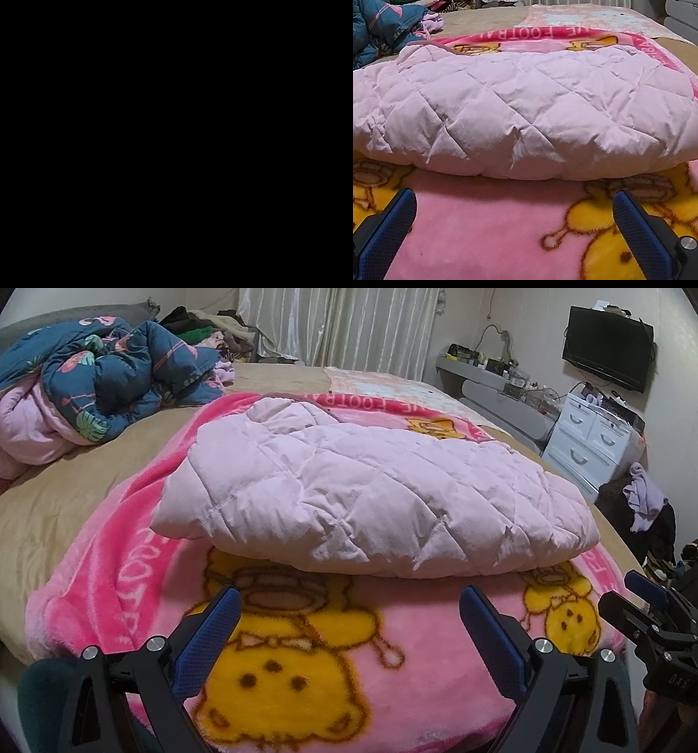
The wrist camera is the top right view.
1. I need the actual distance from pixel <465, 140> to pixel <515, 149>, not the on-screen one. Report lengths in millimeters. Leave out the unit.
55
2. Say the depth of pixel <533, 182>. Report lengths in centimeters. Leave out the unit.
29.0
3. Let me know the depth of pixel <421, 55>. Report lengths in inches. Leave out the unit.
16.8
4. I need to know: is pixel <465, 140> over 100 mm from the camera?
yes
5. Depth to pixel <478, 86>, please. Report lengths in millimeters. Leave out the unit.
291
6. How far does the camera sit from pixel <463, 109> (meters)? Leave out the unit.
0.266
